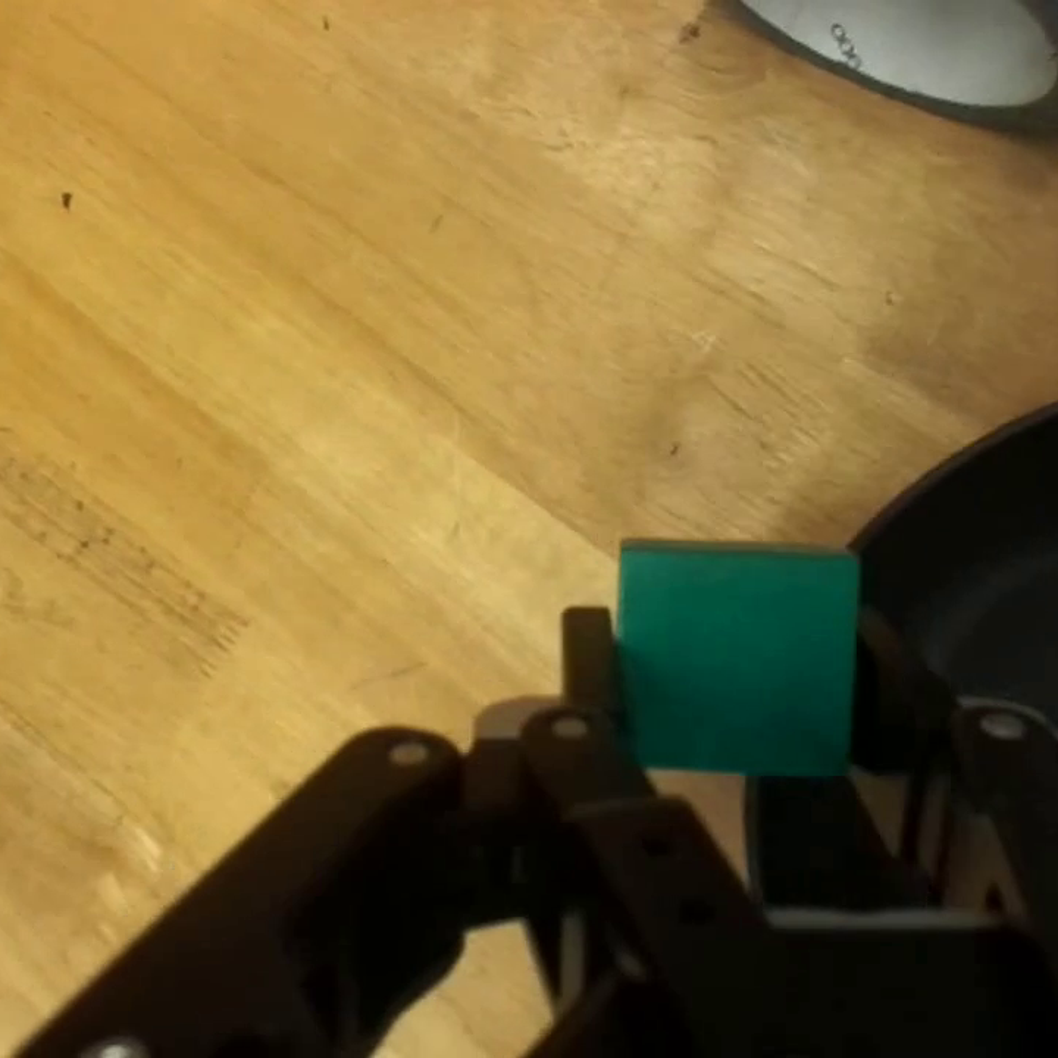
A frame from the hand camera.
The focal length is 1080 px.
In reality, the green block is 0.03 meters wide.
